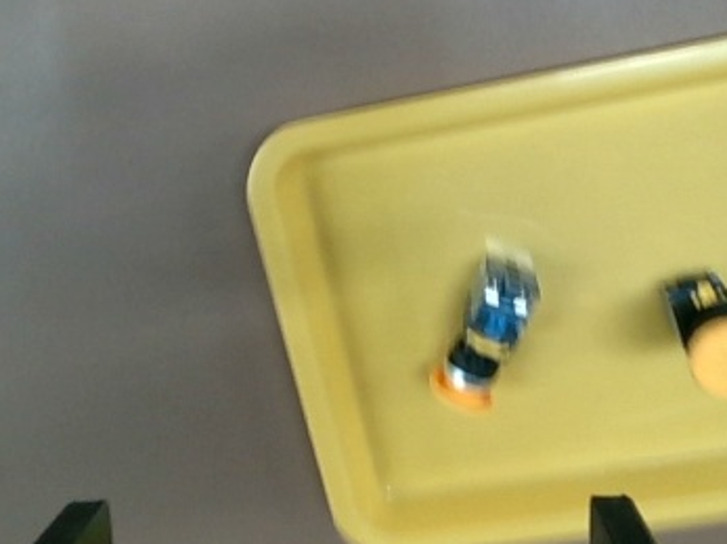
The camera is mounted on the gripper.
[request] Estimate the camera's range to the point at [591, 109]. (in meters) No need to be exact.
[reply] approx. 0.41 meters
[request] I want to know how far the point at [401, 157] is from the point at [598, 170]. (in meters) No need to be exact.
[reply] approx. 0.11 meters
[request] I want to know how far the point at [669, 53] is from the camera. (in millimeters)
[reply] approx. 377 millimeters
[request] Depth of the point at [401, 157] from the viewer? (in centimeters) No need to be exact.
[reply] approx. 43 centimeters
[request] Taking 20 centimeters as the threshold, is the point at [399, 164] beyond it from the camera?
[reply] yes
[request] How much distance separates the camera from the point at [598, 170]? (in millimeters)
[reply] approx. 423 millimeters
